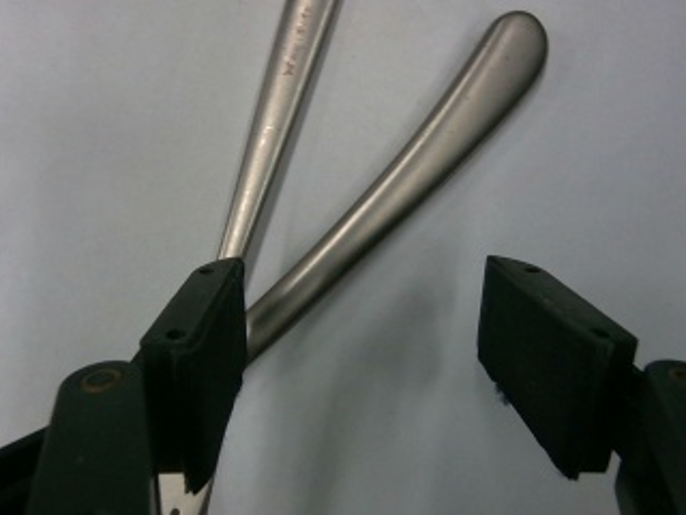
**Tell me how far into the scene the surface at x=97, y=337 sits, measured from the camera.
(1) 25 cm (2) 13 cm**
(2)

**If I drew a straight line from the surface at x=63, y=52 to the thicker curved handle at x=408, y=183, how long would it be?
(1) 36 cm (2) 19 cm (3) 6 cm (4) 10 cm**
(4)

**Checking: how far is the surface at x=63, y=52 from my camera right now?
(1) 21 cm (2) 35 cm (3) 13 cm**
(3)

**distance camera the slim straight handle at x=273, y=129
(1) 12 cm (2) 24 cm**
(1)

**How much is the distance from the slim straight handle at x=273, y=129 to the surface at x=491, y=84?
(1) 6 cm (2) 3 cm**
(1)

